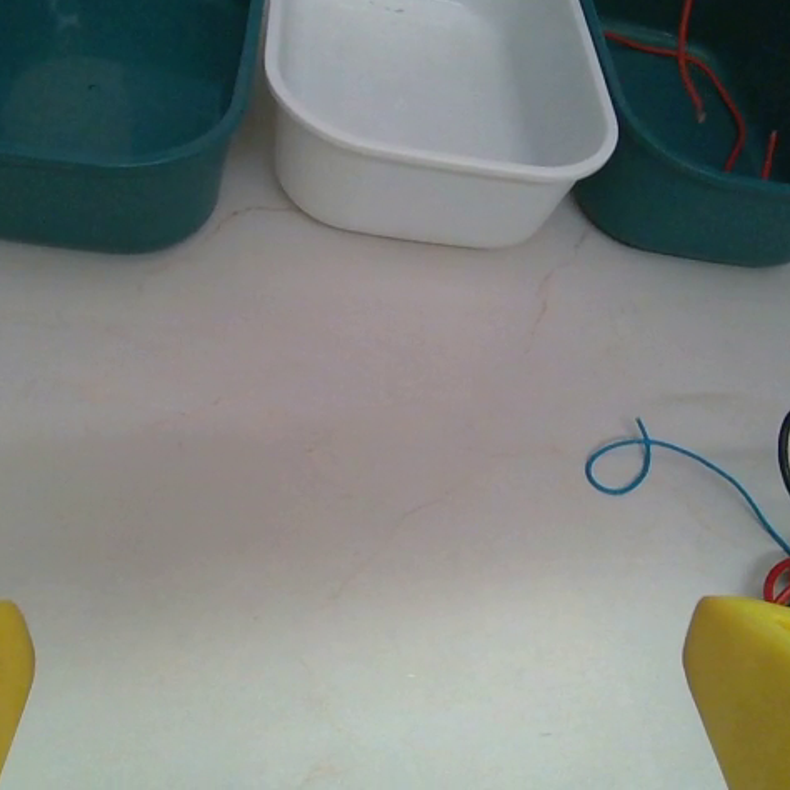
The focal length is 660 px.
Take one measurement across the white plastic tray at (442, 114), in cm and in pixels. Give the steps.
True size ≈ 15.4 cm
Edges: (279, 118), (614, 118)
Size in pixels = 614 - 279 = 335 px
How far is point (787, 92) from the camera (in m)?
0.408
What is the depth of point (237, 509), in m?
0.243
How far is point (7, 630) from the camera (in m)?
0.089
